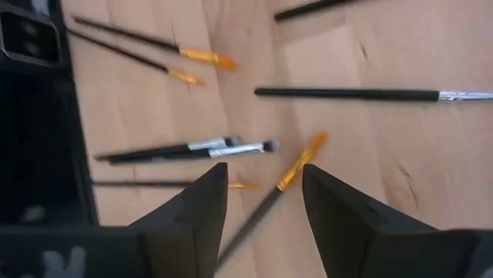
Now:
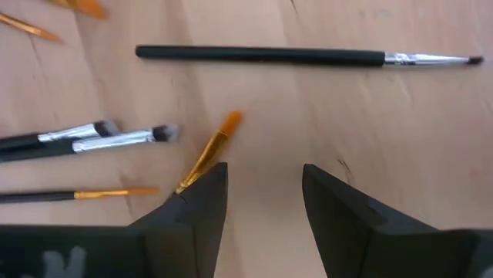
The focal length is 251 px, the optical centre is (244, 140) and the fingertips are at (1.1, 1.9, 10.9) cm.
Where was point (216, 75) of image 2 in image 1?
[308, 107]
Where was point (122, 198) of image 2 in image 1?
[237, 190]
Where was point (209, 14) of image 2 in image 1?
[305, 65]
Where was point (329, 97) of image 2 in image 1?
[393, 123]
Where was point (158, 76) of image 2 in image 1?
[268, 107]
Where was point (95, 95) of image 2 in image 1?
[224, 119]
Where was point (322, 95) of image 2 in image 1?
[388, 121]
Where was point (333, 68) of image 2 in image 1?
[396, 102]
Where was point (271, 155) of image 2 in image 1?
[348, 164]
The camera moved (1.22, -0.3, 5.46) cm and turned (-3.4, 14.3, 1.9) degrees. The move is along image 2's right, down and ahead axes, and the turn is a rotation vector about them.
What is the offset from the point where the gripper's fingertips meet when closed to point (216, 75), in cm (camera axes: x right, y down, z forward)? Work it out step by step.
In image 1: (308, 107)
Lens distortion: small
With the camera's turn undone = (308, 107) rotated by (3.4, -14.3, -1.9) degrees = (243, 92)
Disparity in x = 243 - 216 = 27 px
Pixels from centre = 243 - 244 = -1 px
Depth = (focal length * move right - pixels from centre * move ahead) / disparity = (251 * 1.22 - (-1) * 5.46) / 27 = (306.22 - (-5.46)) / 27 = 311.68 / 27 = 11.5 cm
Right of the camera = (x - centre x) * depth / focal length = (216 - 244) * 11.5 / 251 = -1.3 cm
Down from the camera = (y - centre y) * depth / focal length = (75 - 140) * 11.5 / 251 = -3.0 cm
From the fingertips = (right, down, depth) - fingertips = (-1.3, -3.0, 11.5) - (1.1, 1.9, 10.9) = (-2.4, -4.9, 0.6) cm
Between the fingers? no
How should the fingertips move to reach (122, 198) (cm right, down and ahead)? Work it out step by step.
In image 1: (237, 190)
Lens distortion: small
With the camera's turn undone = (237, 190) rotated by (3.4, -14.3, -1.9) degrees = (174, 177)
Disparity in x = 174 - 122 = 52 px
Pixels from centre = 174 - 244 = -70 px
Depth = (focal length * move right - pixels from centre * move ahead) / disparity = (251 * 1.22 - (-70) * 5.46) / 52 = (306.22 - (-382.2)) / 52 = 688.42 / 52 = 13.2 cm
Right of the camera = (x - centre x) * depth / focal length = (122 - 244) * 13.2 / 251 = -6.4 cm
Down from the camera = (y - centre y) * depth / focal length = (198 - 140) * 13.2 / 251 = 3.1 cm
From the fingertips = (right, down, depth) - fingertips = (-6.4, 3.1, 13.2) - (1.1, 1.9, 10.9) = (-7.5, 1.2, 2.3) cm
Between the fingers? no
